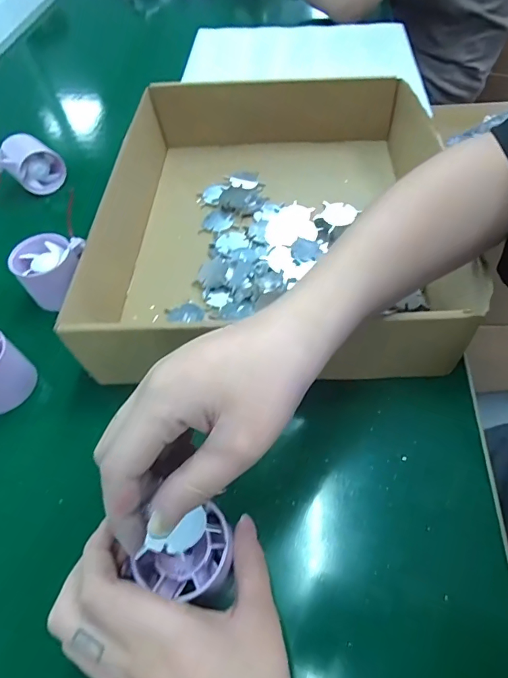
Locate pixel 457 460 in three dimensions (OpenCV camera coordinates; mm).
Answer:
(148, 87, 307)

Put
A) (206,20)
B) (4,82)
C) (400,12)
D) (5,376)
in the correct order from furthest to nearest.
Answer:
(4,82)
(206,20)
(400,12)
(5,376)

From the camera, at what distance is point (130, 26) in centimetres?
165.5

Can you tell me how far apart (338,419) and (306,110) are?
37.5cm

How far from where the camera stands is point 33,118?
1740mm

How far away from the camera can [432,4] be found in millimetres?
766

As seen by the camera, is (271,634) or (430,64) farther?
(430,64)

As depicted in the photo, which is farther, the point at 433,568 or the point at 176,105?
the point at 176,105

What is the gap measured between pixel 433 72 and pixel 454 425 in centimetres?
85.4

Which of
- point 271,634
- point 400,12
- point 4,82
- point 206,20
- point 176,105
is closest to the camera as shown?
point 271,634

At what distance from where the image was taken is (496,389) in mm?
1071

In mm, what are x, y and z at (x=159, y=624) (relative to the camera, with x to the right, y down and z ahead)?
(-43, 135, 220)

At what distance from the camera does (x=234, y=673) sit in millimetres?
217

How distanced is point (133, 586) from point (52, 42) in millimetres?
2176

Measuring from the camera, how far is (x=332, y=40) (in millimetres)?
681

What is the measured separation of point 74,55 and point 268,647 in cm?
222.3

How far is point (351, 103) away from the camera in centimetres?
49.0

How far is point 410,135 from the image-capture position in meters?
0.45

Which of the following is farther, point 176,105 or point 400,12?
point 400,12

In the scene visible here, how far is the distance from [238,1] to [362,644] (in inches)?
44.59

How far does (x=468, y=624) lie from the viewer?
25.9 centimetres

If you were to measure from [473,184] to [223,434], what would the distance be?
231 mm

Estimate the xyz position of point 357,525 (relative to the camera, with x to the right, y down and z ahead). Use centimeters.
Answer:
(7.1, 12.4, 29.5)
